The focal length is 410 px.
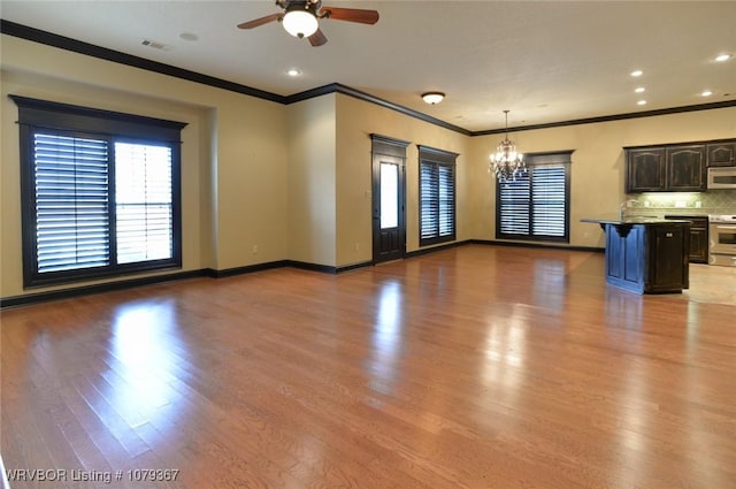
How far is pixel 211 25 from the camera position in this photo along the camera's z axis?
14.6 feet

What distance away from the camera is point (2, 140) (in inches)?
181

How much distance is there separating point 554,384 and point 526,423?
612 millimetres

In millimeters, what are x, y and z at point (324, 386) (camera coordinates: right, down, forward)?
(-295, 967, 2785)

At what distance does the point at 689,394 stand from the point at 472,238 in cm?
901

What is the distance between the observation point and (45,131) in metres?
4.89

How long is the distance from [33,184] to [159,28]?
2.37 metres

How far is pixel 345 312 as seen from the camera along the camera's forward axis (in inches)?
182

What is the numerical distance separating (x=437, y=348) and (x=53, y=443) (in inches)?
103

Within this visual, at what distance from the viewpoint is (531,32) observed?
4.67 meters

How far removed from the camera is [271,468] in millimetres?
1914

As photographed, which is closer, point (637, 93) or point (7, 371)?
point (7, 371)

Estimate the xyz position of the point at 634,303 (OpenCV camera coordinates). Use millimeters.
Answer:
(3226, 711, 4938)

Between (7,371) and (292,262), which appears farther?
(292,262)

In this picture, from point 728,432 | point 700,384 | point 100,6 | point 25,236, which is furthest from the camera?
point 25,236

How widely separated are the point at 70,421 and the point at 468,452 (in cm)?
223

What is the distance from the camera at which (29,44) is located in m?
4.57

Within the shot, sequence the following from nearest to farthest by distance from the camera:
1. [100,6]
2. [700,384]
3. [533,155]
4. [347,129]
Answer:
[700,384] < [100,6] < [347,129] < [533,155]

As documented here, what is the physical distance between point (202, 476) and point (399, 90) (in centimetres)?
652

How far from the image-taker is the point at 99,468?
1936 mm

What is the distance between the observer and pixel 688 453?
2010 millimetres

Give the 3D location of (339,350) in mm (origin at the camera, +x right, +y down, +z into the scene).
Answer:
(-238, 893, 3439)

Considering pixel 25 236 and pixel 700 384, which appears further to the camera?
pixel 25 236
